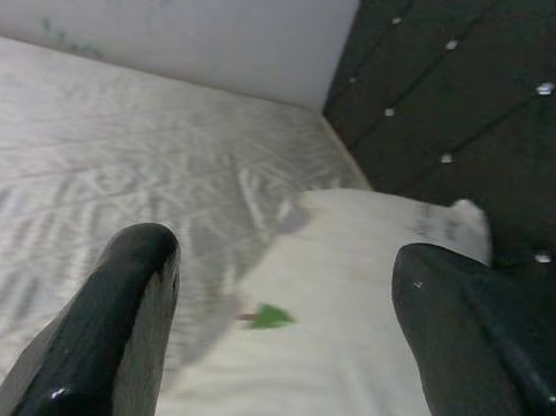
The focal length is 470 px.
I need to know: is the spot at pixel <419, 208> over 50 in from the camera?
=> no
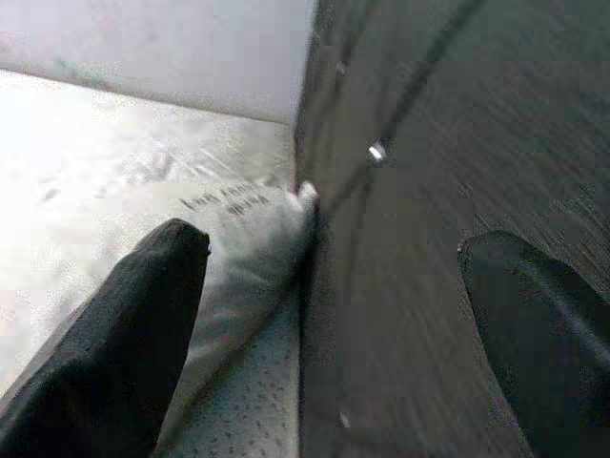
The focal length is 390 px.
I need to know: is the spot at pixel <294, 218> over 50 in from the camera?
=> no
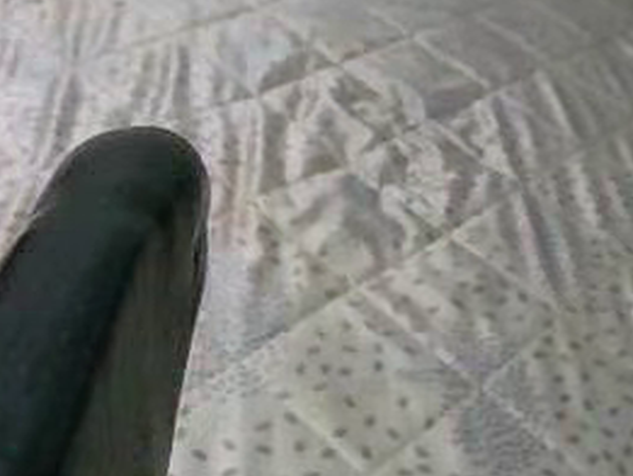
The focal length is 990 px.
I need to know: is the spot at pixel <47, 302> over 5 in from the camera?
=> no
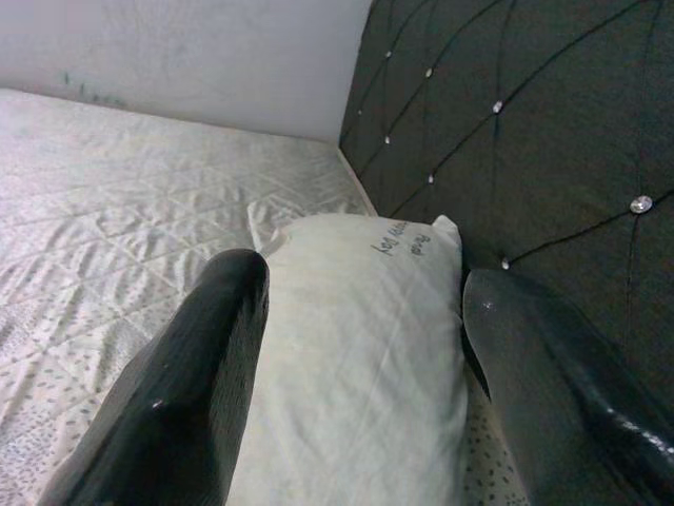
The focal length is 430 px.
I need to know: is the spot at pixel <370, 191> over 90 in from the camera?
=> no
